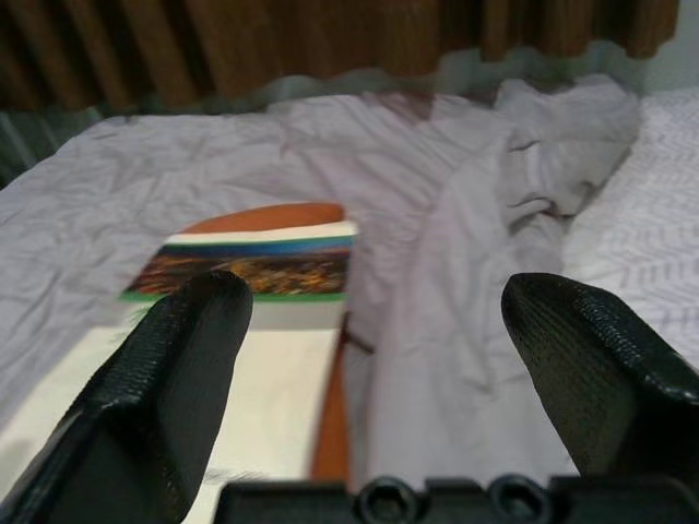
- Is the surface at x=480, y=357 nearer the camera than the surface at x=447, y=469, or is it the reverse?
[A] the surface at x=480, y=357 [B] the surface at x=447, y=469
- B
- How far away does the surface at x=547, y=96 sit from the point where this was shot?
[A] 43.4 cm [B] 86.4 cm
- B
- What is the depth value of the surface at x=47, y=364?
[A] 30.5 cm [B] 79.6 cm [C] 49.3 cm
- C
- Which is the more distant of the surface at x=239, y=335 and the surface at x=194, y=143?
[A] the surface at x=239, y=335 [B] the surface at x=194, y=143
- B
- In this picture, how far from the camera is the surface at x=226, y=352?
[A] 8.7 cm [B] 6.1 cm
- A
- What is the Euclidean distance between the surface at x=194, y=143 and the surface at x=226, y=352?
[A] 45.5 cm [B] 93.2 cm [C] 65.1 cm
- B
